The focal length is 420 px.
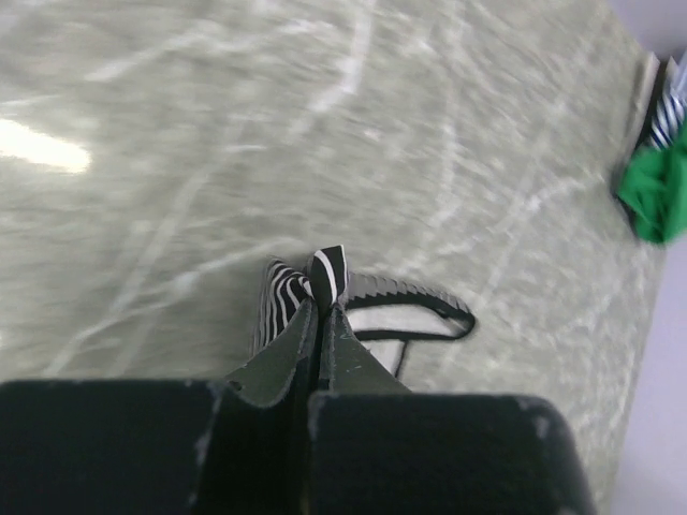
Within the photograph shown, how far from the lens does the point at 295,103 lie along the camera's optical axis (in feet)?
1.000

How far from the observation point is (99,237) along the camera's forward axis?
0.248 meters

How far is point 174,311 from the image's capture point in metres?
0.275

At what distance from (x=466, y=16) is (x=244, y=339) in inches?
13.72

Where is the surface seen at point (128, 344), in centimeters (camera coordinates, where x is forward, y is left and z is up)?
(26.2, 13.4, -5.3)

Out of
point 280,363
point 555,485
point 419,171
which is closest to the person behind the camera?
point 555,485

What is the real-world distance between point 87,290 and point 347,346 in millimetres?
211

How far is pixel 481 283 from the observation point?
0.434 meters

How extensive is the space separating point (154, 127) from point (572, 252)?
0.487m

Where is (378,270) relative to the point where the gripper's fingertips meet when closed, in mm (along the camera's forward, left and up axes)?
(212, -37, 9)

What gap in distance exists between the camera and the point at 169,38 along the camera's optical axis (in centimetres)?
25.6

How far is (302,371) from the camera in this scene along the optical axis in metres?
0.086

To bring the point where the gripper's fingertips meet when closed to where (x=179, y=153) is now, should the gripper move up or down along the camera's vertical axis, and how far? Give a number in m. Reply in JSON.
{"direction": "up", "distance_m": 0.086}

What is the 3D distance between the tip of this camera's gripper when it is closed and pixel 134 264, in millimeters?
166

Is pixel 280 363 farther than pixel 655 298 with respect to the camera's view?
No

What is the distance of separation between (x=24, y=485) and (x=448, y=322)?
407 millimetres

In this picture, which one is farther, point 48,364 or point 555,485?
point 48,364

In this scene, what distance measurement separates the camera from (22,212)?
227mm

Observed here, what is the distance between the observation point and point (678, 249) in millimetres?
670

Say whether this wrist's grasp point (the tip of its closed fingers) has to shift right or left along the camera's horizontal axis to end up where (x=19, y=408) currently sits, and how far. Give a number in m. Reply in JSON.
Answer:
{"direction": "left", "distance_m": 0.019}

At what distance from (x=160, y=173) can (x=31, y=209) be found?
7.1 centimetres

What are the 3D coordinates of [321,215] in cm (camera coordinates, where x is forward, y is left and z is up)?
(32.6, 1.6, 3.5)

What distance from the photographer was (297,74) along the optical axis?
0.304m

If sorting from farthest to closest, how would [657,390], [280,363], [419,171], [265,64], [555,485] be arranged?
[657,390], [419,171], [265,64], [280,363], [555,485]

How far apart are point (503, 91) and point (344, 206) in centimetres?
22.5

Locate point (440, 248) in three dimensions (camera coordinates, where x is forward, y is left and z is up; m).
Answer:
(0.398, -0.093, 0.011)

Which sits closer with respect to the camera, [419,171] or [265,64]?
[265,64]
